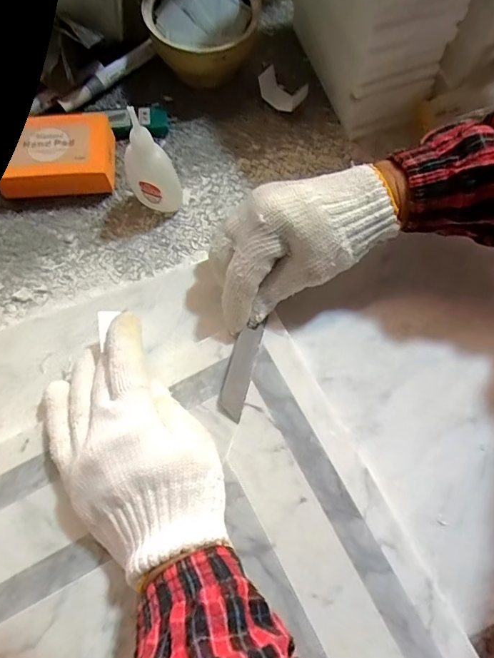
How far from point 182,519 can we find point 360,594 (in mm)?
126

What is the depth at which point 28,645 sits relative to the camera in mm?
265

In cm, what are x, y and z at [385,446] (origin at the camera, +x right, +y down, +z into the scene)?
(9.8, 8.3, 31.3)

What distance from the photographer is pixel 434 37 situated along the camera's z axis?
34.1 centimetres

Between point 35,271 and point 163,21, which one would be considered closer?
point 35,271

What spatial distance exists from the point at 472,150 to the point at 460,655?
0.985ft

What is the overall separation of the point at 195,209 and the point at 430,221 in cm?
19.3

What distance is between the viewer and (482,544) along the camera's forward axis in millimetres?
294

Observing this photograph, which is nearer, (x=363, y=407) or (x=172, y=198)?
(x=363, y=407)

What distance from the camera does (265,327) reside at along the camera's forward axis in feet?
1.07

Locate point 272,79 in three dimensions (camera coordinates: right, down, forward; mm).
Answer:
(24, -240, 423)

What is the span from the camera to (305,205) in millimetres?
270

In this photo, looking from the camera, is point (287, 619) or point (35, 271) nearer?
point (287, 619)

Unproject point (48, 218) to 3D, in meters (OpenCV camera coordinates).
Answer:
(-0.171, -0.096, 0.380)

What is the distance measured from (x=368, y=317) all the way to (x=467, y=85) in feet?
0.74

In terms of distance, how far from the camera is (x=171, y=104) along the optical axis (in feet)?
1.40

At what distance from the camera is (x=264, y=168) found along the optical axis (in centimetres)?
39.4

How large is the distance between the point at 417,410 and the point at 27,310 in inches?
12.09

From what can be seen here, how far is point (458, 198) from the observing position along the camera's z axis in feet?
0.86

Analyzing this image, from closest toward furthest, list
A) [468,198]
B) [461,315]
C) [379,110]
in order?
[468,198]
[461,315]
[379,110]

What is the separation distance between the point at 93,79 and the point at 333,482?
40.4 centimetres

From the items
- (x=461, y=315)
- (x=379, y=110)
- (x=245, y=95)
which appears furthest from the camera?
(x=245, y=95)

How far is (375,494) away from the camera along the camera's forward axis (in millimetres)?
294
